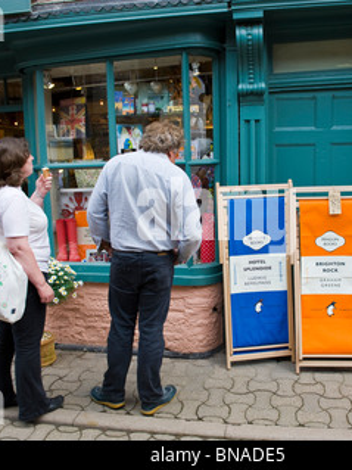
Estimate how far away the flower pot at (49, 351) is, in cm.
409.4
